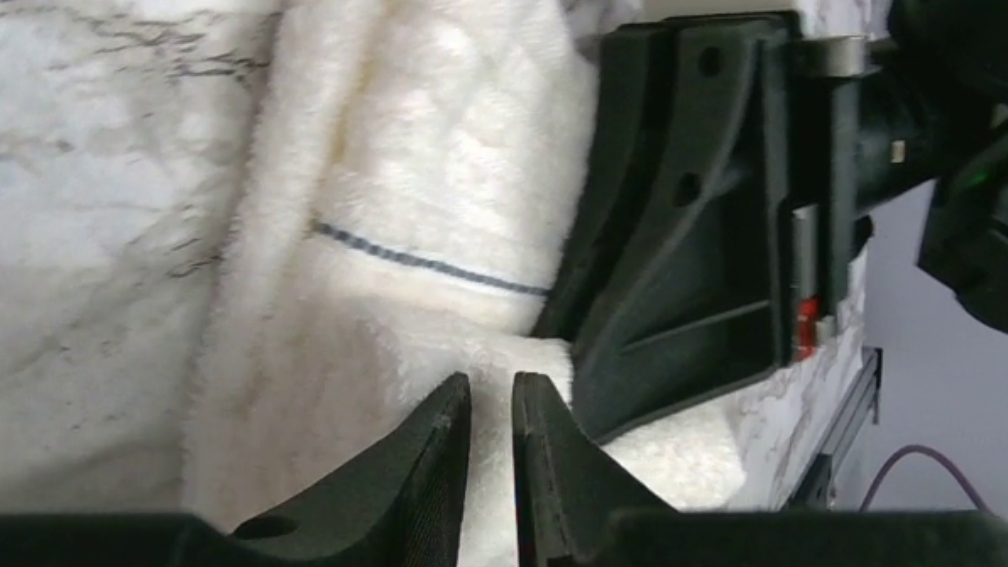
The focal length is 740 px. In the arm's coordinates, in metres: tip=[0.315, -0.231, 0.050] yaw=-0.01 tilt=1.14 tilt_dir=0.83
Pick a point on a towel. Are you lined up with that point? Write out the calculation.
Towel: pixel (427, 114)
Spot straight below the gripper: (484, 387)
Offset right in the image: about 0.003 m
Offset up in the image: about 0.056 m
Image right, in the arm's axes = (cos(yaw), sin(yaw)) = (cos(-0.01), sin(-0.01)) = (1.000, -0.010)
Image up, in the arm's axes = (-sin(yaw), cos(yaw)) = (0.010, 1.000)
Move = offset right * image right + offset up * image up = 0.003 * (1.000, -0.010) + 0.056 * (0.010, 1.000) = (0.004, 0.056) m
Target = tip + move = (0.315, -0.231) + (0.004, 0.056) = (0.319, -0.175) m
Distance to move = sqrt(0.004^2 + 0.056^2) = 0.056 m
Lined up (within 0.02 m)? 0.056 >= 0.02, so no
